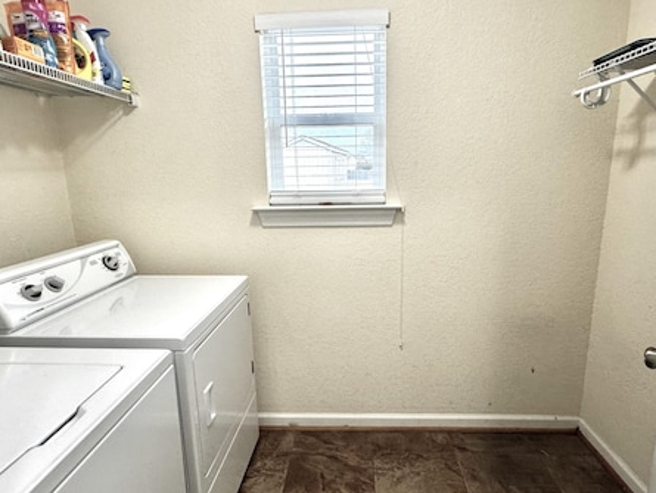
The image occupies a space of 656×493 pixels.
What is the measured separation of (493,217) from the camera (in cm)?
180

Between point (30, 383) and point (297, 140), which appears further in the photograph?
point (297, 140)

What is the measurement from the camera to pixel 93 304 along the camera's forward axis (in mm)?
1445

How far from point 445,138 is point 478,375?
1216mm

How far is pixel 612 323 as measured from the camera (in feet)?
5.59

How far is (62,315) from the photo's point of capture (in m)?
1.33

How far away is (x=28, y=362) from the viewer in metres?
1.00

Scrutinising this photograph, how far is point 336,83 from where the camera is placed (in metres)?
1.75

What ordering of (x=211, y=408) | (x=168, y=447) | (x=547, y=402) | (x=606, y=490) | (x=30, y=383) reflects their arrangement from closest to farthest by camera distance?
(x=30, y=383)
(x=168, y=447)
(x=211, y=408)
(x=606, y=490)
(x=547, y=402)

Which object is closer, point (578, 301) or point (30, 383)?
point (30, 383)

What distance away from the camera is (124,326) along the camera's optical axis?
1204 mm

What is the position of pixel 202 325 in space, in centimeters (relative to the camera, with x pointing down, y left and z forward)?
(26, 41, 127)

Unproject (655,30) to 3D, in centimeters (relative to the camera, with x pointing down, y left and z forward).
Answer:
(-85, -129, 144)

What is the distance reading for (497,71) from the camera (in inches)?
65.9

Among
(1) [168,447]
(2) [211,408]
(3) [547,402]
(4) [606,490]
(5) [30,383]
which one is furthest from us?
(3) [547,402]

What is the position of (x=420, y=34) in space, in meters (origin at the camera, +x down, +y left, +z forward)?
(-0.94, -0.42, 1.68)

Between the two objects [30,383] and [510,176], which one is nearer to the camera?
[30,383]

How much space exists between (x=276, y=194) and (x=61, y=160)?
3.47 feet

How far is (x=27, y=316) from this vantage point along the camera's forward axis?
4.05ft

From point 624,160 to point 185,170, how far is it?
2.00 m

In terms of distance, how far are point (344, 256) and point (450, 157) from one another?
0.69 metres

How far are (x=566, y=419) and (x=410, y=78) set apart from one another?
1.91 m

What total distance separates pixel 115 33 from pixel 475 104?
168 centimetres
